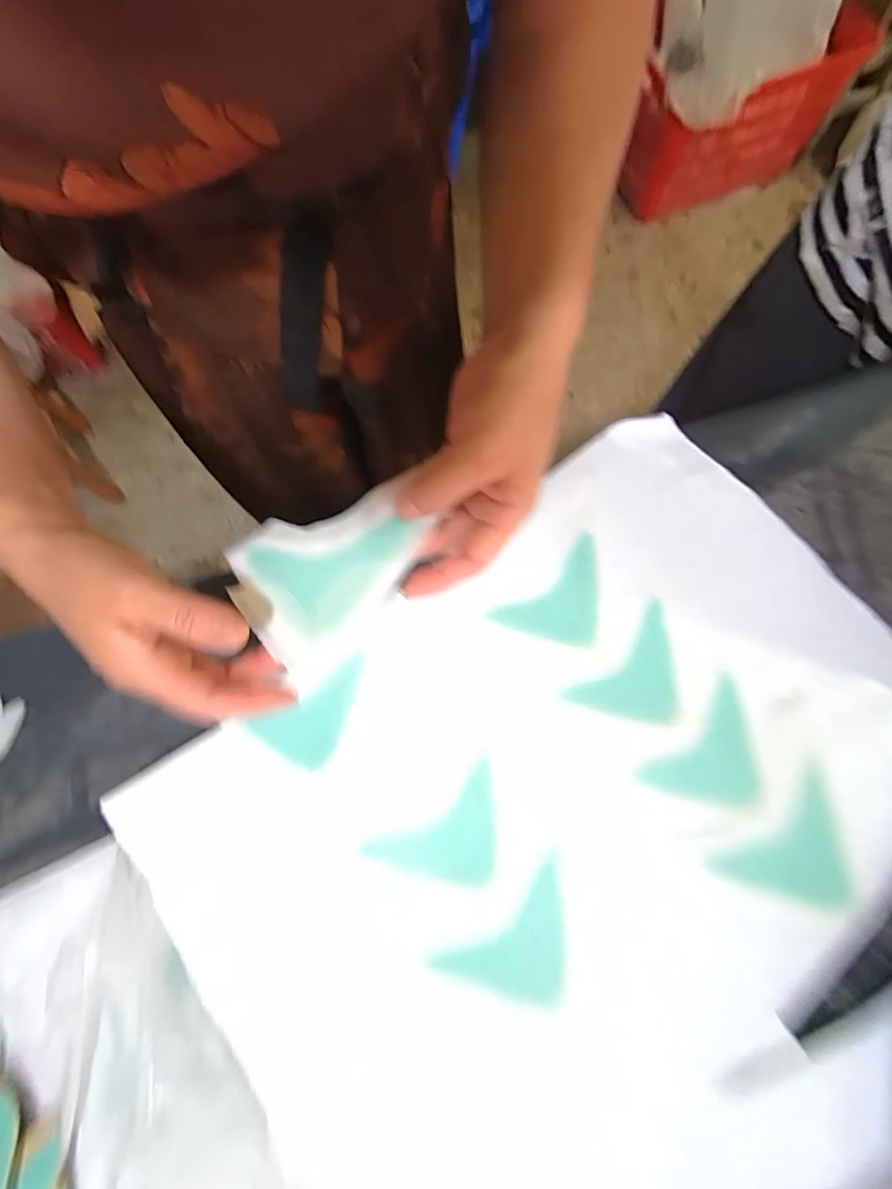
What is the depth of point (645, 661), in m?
0.361
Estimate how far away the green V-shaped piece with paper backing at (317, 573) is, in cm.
26.9
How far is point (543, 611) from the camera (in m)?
0.381
